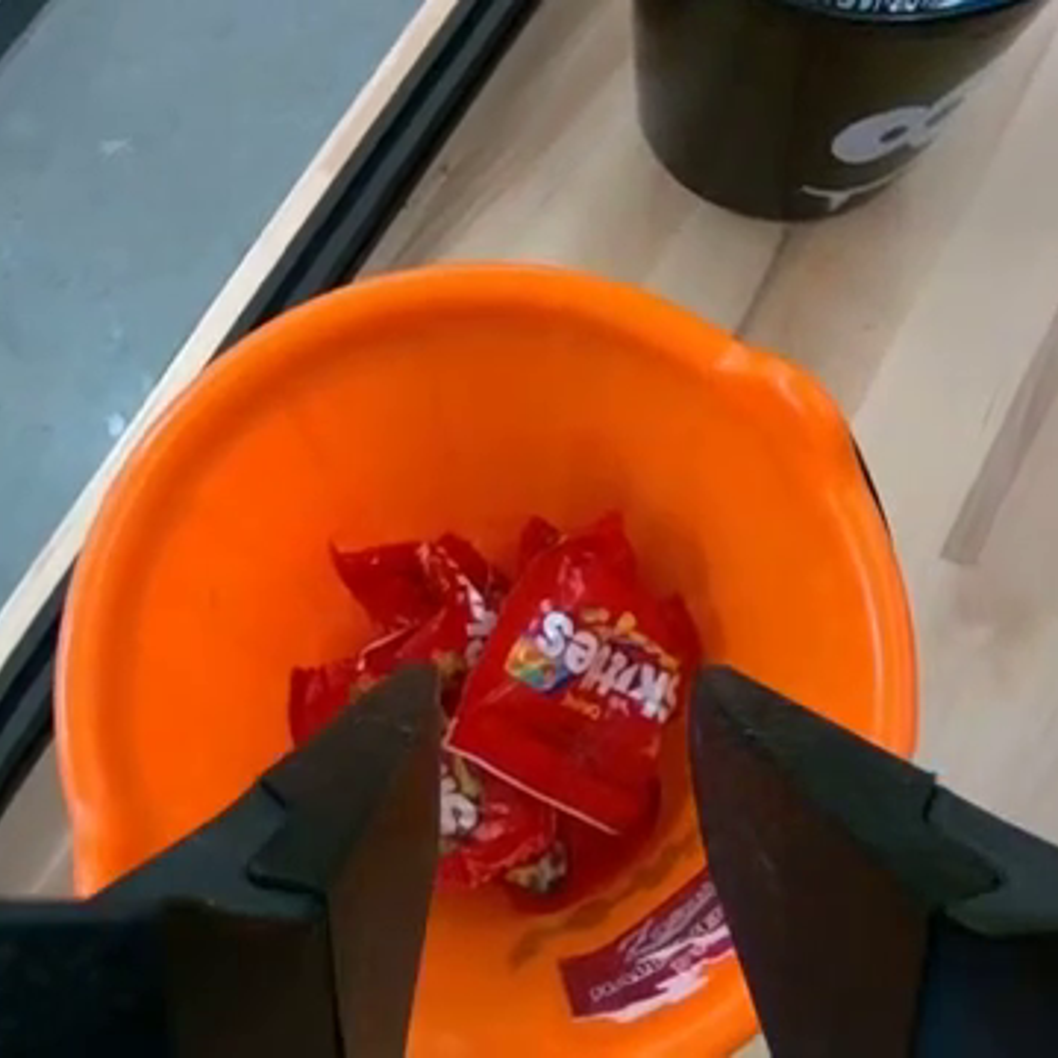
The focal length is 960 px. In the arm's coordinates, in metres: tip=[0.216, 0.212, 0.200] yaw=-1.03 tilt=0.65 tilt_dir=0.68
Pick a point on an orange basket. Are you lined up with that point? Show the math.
Orange basket: pixel (168, 501)
Going straight down, the gripper lands at: (580, 773)
Error right in the image ≈ -0.086 m
Error up in the image ≈ 0.053 m
Image right, in the arm's axes = (cos(yaw), sin(yaw)) = (cos(-1.03), sin(-1.03)) = (0.515, -0.857)
Image up, in the arm's axes = (-sin(yaw), cos(yaw)) = (0.857, 0.515)
Move = error right * image right + error up * image up = -0.086 * (0.515, -0.857) + 0.053 * (0.857, 0.515) = (0.001, 0.101) m
Goal = tip + move = (0.216, 0.212) + (0.001, 0.101) = (0.217, 0.313) m
Length of the move = sqrt(0.001^2 + 0.101^2) = 0.101 m
Lined up (within 0.02 m)? 0.101 >= 0.02, so no
